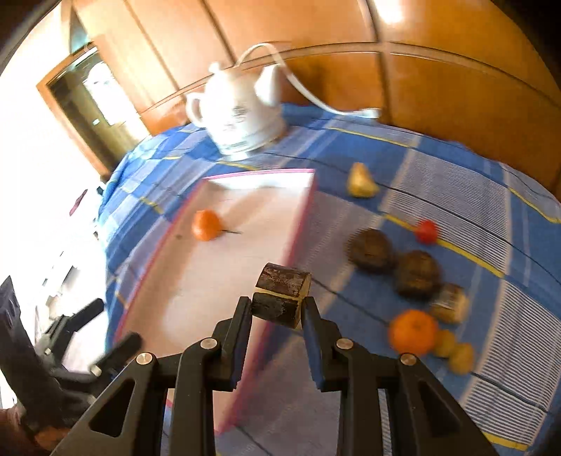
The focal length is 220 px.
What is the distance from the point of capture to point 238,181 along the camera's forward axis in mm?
314

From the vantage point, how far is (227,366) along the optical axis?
0.07 meters

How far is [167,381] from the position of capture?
6.2 cm

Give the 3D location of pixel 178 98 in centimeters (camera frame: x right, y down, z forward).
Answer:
(-41.2, -61.7, 68.3)

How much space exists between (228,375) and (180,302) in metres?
0.20

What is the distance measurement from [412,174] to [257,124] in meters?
0.27

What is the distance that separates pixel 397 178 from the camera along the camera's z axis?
245mm

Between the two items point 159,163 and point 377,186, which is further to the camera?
point 159,163

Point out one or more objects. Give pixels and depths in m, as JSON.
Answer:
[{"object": "small red fruit", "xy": [426, 232], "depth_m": 0.178}]

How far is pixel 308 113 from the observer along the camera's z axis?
42.3 cm

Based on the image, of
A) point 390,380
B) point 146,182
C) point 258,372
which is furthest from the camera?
point 146,182

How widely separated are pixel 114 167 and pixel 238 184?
4.30m

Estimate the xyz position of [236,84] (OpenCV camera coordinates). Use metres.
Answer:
(-0.068, -0.277, 0.290)

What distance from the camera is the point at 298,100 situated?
16.85 inches

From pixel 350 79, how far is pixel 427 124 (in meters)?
0.17

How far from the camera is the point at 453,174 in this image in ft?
0.70

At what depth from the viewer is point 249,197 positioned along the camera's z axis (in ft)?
1.00

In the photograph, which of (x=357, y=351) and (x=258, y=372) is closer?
(x=357, y=351)
